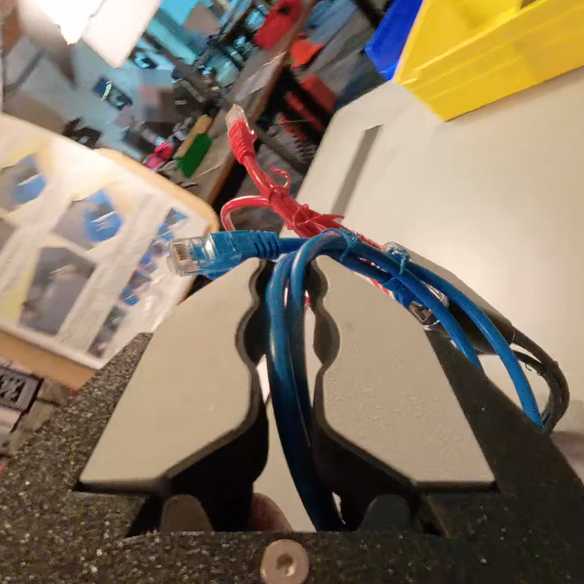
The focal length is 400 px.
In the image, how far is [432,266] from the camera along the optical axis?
0.202m

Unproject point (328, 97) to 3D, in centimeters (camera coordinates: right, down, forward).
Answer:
(28.2, -153.6, 315.8)

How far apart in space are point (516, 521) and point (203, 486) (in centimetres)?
4.8

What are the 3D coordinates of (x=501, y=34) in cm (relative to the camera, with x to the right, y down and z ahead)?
(22.9, -28.3, 44.2)

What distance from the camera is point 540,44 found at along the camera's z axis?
440 mm

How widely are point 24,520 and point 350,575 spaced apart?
0.047 meters

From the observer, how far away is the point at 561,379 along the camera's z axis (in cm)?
23.9

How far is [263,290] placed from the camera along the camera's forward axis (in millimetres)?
118

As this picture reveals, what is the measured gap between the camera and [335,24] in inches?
171.09

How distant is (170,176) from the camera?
2229 mm

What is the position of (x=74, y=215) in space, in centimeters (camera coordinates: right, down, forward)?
(-32.3, -11.3, 58.8)

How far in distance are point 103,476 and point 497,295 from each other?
0.405 m

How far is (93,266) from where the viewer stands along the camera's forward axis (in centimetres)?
58.9

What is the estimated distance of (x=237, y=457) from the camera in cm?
7.0

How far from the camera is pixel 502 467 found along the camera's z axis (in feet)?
0.215
